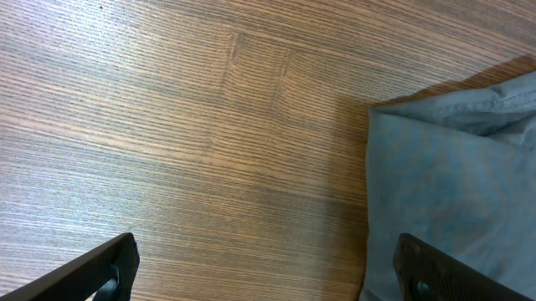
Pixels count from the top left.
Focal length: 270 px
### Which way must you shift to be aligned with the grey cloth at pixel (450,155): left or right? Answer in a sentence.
Horizontally, the grey cloth is offset from the gripper to the right.

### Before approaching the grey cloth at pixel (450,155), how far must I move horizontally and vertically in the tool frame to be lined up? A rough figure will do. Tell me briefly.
Move the gripper 0.15 meters right and 0.03 meters down.

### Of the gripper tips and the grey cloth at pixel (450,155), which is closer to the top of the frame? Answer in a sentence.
The grey cloth at pixel (450,155) is nearer the top of the frame than the gripper tips.

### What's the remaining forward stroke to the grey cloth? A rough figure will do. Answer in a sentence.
The grey cloth lies ahead of the gripper tips, along the gripper axis, by 0.13 meters.

